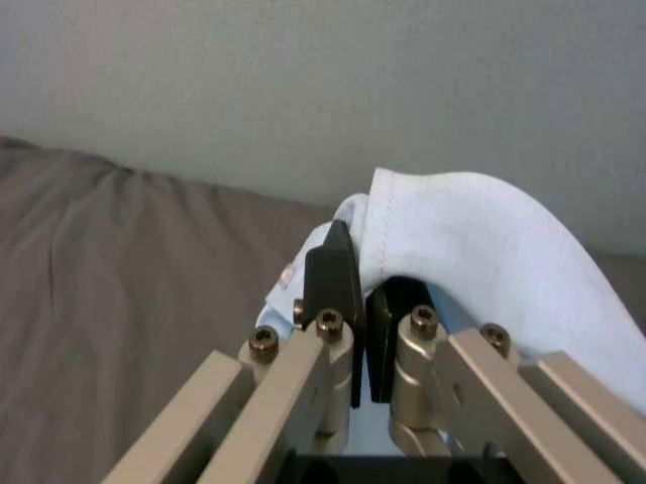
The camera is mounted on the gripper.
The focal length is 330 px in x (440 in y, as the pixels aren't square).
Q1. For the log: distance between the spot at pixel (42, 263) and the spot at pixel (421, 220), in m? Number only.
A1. 0.388

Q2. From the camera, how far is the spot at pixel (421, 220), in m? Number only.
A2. 0.123

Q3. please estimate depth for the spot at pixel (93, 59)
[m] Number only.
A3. 0.379

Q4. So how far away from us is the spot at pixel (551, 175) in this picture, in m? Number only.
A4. 0.380

